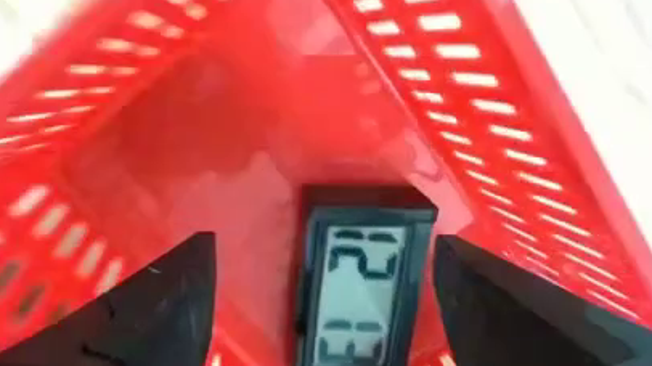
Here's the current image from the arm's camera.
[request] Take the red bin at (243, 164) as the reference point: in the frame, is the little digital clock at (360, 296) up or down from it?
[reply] down
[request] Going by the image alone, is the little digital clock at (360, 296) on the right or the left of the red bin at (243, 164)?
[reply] right
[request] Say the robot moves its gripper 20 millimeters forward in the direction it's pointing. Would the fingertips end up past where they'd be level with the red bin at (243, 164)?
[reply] no
